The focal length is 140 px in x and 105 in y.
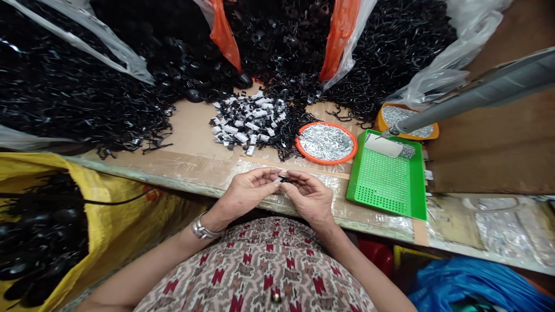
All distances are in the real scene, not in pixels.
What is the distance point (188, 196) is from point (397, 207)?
66.5 cm

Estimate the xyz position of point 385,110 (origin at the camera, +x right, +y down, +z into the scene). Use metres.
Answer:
(0.305, -0.161, 0.374)

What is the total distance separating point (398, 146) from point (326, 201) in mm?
297

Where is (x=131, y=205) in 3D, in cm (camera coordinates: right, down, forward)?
(-31.5, 14.9, 29.9)

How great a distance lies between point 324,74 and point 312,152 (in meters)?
0.300

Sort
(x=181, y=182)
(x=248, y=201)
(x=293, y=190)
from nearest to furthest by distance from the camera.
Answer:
(x=248, y=201) → (x=293, y=190) → (x=181, y=182)

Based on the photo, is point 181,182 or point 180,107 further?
point 180,107

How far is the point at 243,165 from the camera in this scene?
12.63 inches

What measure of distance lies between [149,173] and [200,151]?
11.8cm

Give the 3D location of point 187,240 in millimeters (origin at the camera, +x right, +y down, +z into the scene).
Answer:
(-128, 169, 198)

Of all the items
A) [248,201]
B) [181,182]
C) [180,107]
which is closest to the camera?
[248,201]

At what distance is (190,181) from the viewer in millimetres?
291

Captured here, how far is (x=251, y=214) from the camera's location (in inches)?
13.97

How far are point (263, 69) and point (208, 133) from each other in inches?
13.79

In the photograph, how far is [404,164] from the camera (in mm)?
353

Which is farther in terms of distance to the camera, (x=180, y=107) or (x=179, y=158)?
(x=180, y=107)

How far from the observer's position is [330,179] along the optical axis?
32.1cm

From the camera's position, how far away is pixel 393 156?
35.4 centimetres

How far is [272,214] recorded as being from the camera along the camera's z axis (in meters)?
0.368

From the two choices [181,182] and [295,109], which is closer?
[181,182]

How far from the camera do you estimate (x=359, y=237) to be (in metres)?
0.521

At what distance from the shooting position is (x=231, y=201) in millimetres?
205

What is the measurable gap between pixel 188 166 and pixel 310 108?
0.396m
